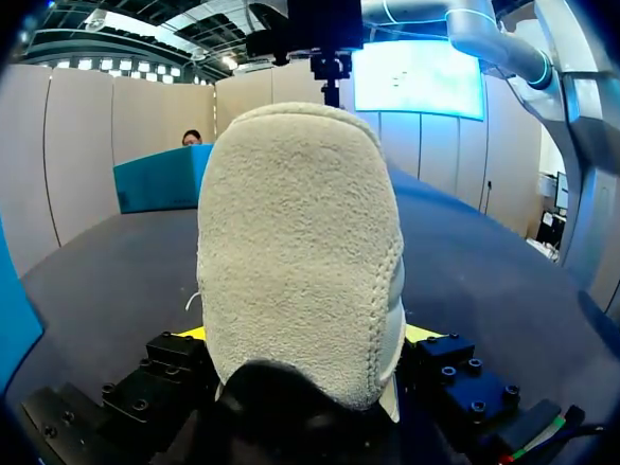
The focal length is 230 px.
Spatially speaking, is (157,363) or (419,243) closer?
(157,363)

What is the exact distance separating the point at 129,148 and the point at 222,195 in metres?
2.434

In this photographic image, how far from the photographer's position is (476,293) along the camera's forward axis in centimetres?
16.1

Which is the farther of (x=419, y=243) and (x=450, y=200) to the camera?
(x=450, y=200)

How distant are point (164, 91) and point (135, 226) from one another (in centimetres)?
242.3

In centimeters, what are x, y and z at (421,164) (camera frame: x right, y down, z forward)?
(110.0, -67.9, 196.1)

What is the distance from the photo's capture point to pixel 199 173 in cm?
44.9

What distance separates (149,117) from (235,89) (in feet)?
3.640

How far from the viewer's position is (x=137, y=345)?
11.2 cm

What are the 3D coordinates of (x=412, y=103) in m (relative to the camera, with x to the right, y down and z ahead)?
(0.775, -0.987, 1.367)

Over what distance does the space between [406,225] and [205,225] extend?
0.322 m

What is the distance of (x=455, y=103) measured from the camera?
3.869 ft

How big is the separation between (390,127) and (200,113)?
223.4 centimetres

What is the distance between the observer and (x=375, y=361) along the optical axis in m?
0.055

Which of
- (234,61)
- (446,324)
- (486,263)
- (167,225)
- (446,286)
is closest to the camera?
(446,324)

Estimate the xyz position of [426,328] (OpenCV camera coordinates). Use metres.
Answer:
(0.083, 0.069, 0.134)

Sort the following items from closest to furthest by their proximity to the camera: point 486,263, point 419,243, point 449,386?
point 449,386 < point 486,263 < point 419,243

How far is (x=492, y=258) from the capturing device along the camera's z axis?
0.707ft

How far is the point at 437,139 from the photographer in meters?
1.805

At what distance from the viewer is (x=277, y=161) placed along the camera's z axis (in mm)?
56

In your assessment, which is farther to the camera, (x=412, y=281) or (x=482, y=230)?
(x=482, y=230)

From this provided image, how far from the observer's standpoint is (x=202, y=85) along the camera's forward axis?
2.179 meters

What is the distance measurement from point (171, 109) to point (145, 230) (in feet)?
8.035
